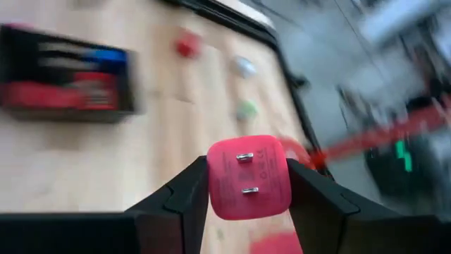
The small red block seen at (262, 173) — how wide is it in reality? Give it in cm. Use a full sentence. Measured across, the small red block seen at (262, 173) comes to 3.2 cm.
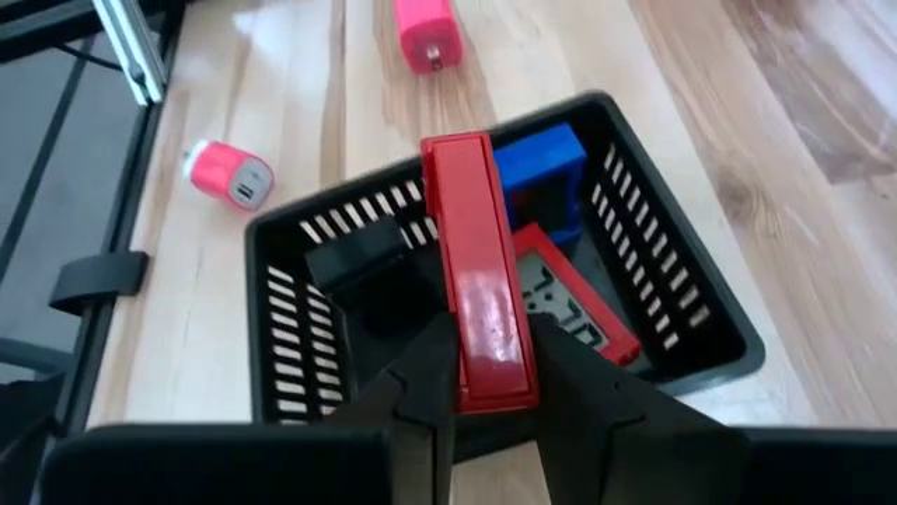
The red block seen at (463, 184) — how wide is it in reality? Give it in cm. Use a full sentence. Measured across, the red block seen at (463, 184) comes to 1.5 cm.
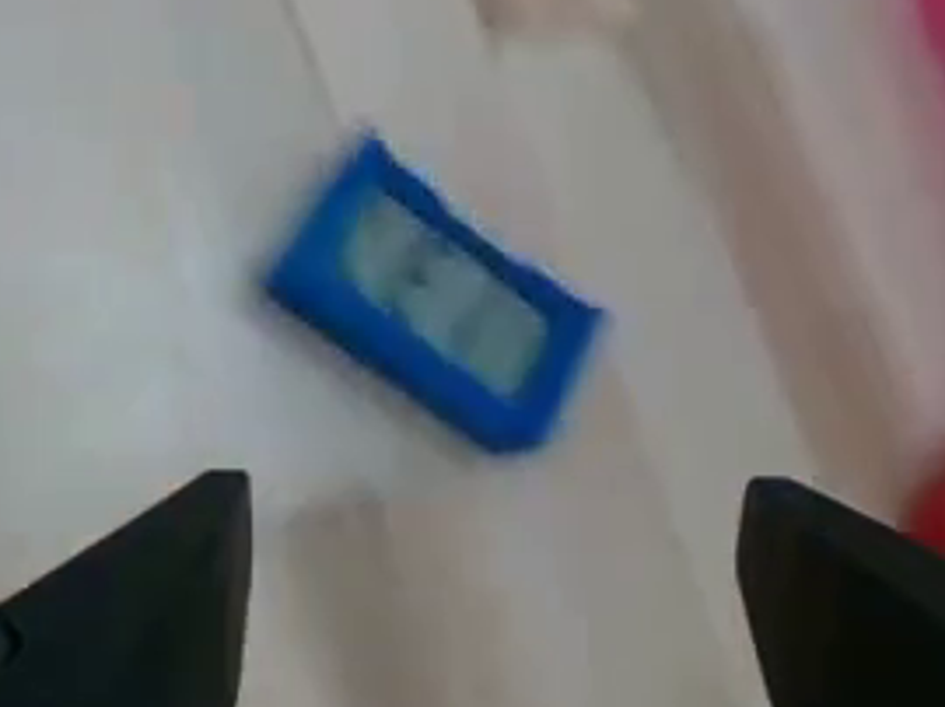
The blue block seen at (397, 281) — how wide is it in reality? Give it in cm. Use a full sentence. Measured across, the blue block seen at (397, 281) comes to 3.3 cm.
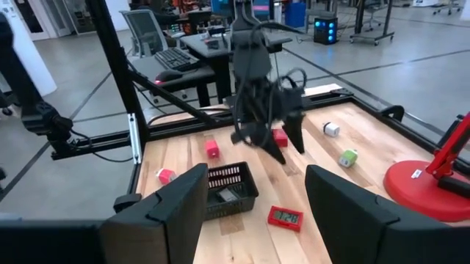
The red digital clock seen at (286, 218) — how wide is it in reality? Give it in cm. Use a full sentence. Measured across, the red digital clock seen at (286, 218) comes to 3.5 cm.
